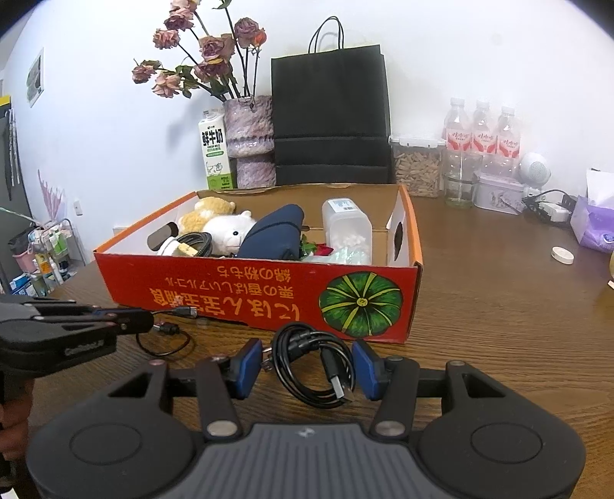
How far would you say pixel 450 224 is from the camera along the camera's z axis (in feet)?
1.391

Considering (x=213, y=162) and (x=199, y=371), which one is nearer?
(x=199, y=371)

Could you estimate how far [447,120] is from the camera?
0.521 metres

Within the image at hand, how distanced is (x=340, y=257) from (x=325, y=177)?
389mm

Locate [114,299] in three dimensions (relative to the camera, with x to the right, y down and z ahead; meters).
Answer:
(-0.236, 0.028, 0.292)

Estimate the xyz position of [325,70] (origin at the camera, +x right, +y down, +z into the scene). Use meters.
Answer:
(0.037, -0.431, 0.483)

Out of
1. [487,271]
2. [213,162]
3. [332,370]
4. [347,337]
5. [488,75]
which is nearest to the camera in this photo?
[332,370]

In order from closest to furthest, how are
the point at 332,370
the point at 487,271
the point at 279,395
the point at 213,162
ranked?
the point at 332,370 → the point at 279,395 → the point at 487,271 → the point at 213,162

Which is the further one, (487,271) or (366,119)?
(366,119)

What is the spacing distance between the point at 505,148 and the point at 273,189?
1.701ft

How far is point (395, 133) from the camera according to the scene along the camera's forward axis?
59.8cm

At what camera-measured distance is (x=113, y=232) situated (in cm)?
118.6

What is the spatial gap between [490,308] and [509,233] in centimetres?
23.3

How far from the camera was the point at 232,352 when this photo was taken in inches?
8.80

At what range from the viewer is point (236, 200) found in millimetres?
436

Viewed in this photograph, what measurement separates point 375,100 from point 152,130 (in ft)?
2.598

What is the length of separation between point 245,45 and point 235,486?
0.673 meters

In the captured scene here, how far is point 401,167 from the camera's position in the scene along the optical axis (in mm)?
540

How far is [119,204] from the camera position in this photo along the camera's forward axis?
1069 millimetres

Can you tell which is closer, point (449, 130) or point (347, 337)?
point (347, 337)

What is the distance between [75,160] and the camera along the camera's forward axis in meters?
1.046

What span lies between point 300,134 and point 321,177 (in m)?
0.109

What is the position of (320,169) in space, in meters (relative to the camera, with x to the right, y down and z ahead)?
(0.028, -0.237, 0.598)
